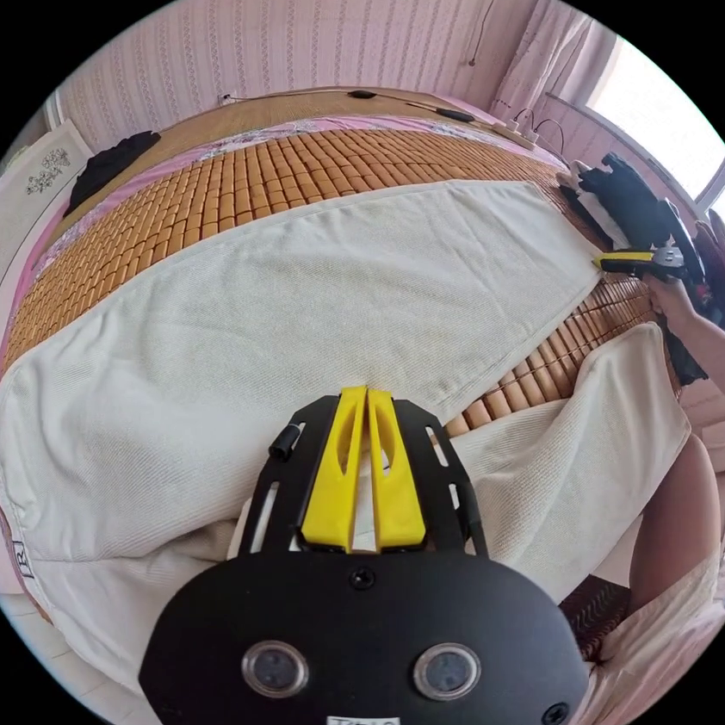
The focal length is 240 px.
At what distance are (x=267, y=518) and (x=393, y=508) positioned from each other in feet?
0.126

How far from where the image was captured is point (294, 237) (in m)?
0.219

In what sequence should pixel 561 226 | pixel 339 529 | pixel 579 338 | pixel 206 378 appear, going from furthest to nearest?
pixel 561 226, pixel 579 338, pixel 206 378, pixel 339 529

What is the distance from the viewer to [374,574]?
0.042 m

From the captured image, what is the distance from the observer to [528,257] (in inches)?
10.05

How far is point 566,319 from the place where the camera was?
228 millimetres

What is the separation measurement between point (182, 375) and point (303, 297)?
0.375ft

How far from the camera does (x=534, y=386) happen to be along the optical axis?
192 millimetres

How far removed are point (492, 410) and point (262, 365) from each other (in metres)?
0.184

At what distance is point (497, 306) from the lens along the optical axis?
0.704ft

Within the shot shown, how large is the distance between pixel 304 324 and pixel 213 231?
0.188 meters

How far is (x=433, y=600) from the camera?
3.4 centimetres

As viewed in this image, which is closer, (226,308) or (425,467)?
(425,467)

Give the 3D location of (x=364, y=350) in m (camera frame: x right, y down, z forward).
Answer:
(0.002, -0.009, 0.180)

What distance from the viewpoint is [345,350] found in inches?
7.03

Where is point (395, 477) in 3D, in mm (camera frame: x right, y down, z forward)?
(11, 38, 73)

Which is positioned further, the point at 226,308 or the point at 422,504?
the point at 226,308

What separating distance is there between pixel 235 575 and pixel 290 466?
4.0cm

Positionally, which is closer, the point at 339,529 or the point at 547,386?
the point at 339,529

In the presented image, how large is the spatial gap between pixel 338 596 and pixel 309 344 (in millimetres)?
158

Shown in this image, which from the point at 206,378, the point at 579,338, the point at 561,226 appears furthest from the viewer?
the point at 561,226

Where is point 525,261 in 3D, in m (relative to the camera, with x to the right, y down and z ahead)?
(0.203, -0.133, 0.251)

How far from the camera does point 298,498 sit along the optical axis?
65 millimetres
